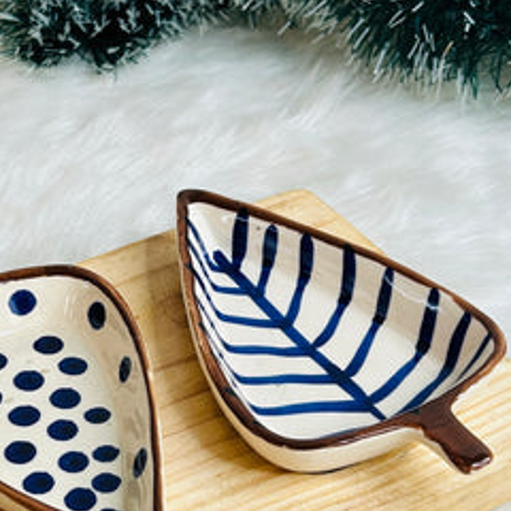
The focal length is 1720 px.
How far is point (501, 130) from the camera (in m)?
0.773
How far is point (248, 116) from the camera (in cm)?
78.5
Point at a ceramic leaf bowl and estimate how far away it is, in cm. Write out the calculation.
Location: (326, 339)
Edge pixels: (182, 254), (488, 450)
Span in the image = √((488 - 182)² + (450 - 254)²) = 363 px
Real span ≈ 12.8 cm
Distance from the camera = focal length × real span / span in the image = 1720 × 12.8 / 363 = 60.7 cm
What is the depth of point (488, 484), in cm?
56.6
